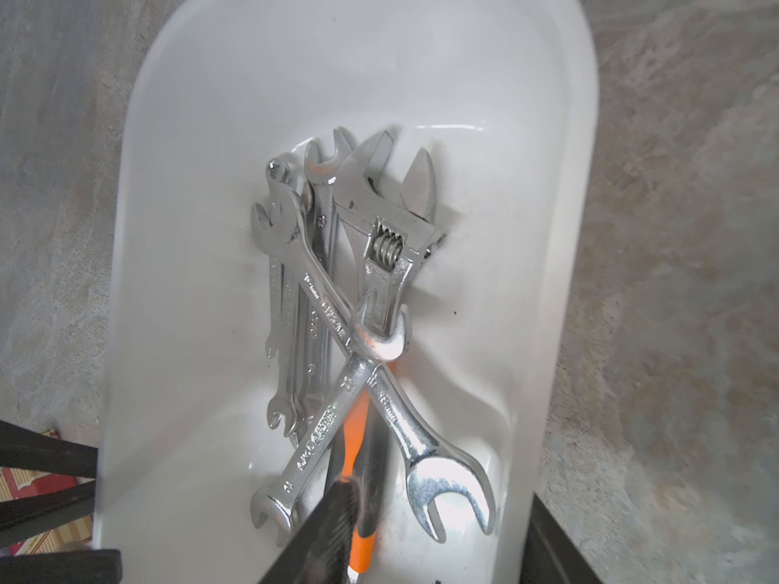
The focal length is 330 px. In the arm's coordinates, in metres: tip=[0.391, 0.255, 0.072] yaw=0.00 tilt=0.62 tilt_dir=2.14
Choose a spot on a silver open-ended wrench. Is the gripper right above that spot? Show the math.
Silver open-ended wrench: at (443, 469)
Where the gripper would land: (468, 443)
Error right in the image ≈ -0.009 m
Error up in the image ≈ -0.010 m
Image right, in the arm's axes = (cos(yaw), sin(yaw)) = (cos(0.00), sin(0.00)) = (1.000, 0.000)
Image up, in the arm's axes = (-sin(yaw), cos(yaw)) = (0.000, 1.000)
Move = error right · image right + error up · image up = -0.009 · (1.000, 0.000) + (-0.010) · (0.000, 1.000) = (-0.009, -0.010) m
Target = tip + move = (0.391, 0.255) + (-0.009, -0.010) = (0.382, 0.245) m
Length of the move = √((-0.009)² + (-0.010)²) = 0.013 m
Lined up (within 0.02 m)? 0.013 < 0.02, so yes
